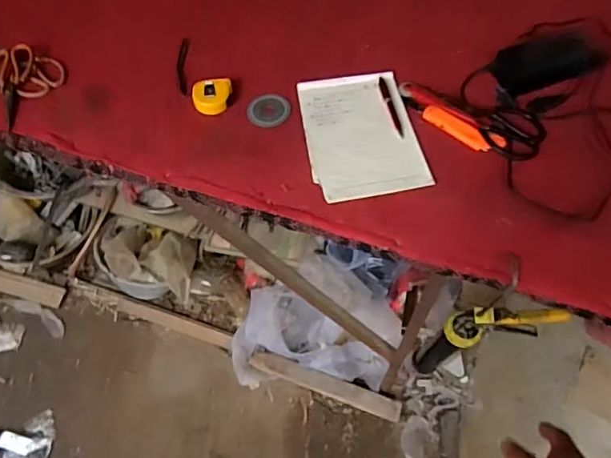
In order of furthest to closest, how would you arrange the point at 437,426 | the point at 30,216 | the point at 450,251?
the point at 30,216 > the point at 437,426 > the point at 450,251

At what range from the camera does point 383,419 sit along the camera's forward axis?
147.6 centimetres

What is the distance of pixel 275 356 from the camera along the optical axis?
1.51 m

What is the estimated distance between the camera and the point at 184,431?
4.769 feet

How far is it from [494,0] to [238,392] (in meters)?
1.18

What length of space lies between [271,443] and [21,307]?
35.41 inches

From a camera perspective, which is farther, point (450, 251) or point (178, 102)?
point (178, 102)

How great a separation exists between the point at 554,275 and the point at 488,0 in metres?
0.59

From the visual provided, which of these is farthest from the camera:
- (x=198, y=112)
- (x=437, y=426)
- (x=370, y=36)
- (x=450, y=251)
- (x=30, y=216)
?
(x=30, y=216)

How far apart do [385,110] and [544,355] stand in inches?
41.03

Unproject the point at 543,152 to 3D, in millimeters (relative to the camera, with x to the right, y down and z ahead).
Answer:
(397, -128, 901)

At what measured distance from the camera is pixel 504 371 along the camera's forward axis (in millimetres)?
1587

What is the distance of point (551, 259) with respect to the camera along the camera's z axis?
80.6 cm

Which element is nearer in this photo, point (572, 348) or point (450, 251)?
point (450, 251)

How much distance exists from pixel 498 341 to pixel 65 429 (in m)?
1.28

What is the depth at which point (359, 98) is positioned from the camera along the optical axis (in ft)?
3.17

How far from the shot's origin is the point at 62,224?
5.569 ft

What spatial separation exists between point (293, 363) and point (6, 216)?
39.53 inches

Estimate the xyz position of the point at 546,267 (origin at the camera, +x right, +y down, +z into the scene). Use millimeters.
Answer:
(357, 58, 800)

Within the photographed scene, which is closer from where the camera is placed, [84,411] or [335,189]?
[335,189]

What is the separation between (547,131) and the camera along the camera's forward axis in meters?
0.92

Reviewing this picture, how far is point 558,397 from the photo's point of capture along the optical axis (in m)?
1.58

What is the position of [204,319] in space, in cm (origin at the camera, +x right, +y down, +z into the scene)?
(-31.5, 28.3, 162.9)
